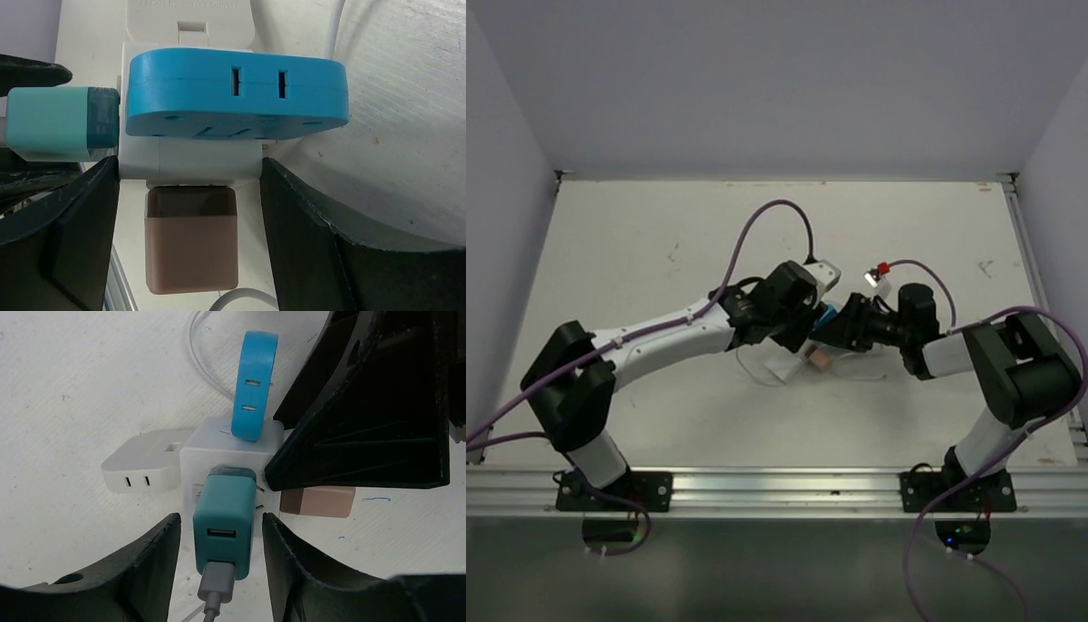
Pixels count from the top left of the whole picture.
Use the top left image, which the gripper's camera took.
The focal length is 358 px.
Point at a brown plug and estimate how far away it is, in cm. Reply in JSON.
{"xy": [192, 240], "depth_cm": 15.1}
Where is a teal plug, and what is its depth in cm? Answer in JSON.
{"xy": [55, 124], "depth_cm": 14.2}
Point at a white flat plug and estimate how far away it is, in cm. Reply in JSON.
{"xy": [187, 4], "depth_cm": 17.8}
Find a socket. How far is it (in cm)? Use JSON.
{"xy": [196, 158], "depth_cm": 14.0}
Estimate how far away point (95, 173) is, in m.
0.12
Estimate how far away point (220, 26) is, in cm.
17.6
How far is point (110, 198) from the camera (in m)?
0.13
